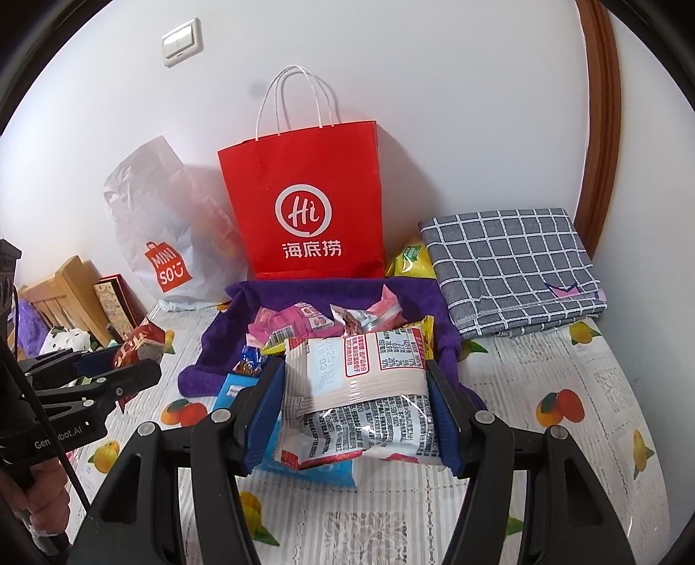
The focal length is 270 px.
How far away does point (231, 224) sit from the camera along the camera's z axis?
448mm

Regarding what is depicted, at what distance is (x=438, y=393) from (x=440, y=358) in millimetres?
233

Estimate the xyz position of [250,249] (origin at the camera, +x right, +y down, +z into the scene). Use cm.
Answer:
(-17.0, -7.6, 41.8)

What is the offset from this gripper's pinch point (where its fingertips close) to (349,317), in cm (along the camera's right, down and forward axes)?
(-0.6, -0.9, 21.0)

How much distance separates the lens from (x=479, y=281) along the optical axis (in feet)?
1.238

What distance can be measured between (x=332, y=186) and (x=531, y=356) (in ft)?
1.197

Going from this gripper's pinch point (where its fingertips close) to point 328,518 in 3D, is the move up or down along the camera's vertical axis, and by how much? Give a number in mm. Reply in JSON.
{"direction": "down", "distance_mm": 175}

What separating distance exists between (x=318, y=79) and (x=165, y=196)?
30.1 centimetres

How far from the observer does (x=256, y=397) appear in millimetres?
81

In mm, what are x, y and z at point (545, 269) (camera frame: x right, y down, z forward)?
(343, -47, 387)

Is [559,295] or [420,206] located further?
[420,206]

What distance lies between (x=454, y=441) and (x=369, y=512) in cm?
20.7

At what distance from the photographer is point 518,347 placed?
0.326 metres

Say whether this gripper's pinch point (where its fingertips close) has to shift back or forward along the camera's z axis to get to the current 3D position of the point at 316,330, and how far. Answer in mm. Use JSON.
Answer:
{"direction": "forward", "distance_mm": 192}

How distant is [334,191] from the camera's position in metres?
0.346

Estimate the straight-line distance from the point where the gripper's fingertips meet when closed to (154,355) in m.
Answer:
0.133

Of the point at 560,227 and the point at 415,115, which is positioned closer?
the point at 415,115

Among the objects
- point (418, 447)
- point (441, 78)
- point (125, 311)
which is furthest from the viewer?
point (125, 311)

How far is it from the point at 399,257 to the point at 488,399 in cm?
26.4

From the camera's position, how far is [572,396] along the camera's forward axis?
242 mm

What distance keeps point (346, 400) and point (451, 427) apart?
38mm

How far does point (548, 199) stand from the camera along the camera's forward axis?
0.419 metres

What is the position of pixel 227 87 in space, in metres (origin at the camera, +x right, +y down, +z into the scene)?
(-0.216, -0.358, 0.318)

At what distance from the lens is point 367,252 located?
405 mm

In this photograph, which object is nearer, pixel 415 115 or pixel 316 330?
pixel 316 330

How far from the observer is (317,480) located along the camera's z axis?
0.692ft

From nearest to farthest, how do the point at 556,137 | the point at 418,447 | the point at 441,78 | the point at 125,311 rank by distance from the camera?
1. the point at 418,447
2. the point at 441,78
3. the point at 556,137
4. the point at 125,311
